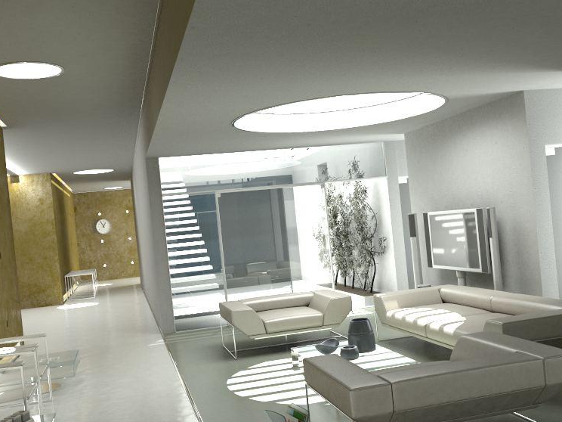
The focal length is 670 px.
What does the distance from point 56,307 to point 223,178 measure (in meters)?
7.73

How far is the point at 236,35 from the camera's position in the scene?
4.13 m

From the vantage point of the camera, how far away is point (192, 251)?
408 inches

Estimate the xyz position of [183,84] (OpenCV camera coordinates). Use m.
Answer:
(-0.78, -1.01, 5.36)

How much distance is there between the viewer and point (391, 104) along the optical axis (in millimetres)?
8669

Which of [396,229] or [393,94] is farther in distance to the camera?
[396,229]

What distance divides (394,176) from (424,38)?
260 inches

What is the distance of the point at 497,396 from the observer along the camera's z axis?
3.92 meters

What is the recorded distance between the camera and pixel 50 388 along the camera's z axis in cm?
656

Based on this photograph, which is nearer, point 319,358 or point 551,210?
point 319,358

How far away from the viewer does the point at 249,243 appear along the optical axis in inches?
415

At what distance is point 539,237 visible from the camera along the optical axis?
7.28 meters

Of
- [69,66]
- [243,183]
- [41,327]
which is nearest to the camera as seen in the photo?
[69,66]

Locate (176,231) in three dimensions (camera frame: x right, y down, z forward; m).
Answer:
(-1.61, 0.32, 10.31)

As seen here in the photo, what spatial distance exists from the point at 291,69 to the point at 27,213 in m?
13.0

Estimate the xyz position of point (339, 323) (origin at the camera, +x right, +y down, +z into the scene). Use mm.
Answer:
(702, 1345, 7998)

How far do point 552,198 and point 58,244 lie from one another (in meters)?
13.0

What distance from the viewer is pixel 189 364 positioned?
767 cm

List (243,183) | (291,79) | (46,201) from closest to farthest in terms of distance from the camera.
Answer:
(291,79) → (243,183) → (46,201)

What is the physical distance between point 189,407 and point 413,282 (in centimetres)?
639

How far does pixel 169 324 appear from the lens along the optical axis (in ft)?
33.6

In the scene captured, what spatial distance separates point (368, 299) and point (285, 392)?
17.5 feet

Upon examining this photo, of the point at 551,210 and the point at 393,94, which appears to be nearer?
the point at 551,210
